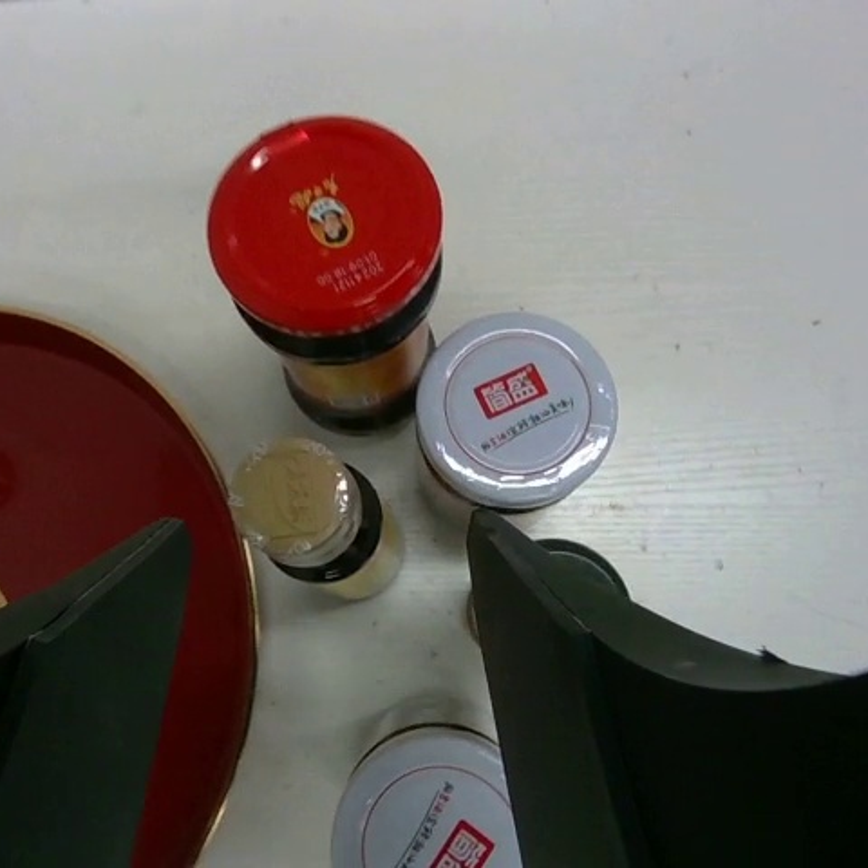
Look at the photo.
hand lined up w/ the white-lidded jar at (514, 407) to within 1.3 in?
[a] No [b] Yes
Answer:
[a]
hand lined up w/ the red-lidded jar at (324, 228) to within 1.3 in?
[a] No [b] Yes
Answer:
[b]
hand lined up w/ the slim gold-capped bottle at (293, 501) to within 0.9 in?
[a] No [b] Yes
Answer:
[b]
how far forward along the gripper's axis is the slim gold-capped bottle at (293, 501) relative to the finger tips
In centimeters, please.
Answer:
1.2 cm
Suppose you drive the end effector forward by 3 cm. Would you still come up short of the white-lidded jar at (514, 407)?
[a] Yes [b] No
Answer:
[a]
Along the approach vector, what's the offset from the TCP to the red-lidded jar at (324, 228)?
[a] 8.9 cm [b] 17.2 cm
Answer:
[a]
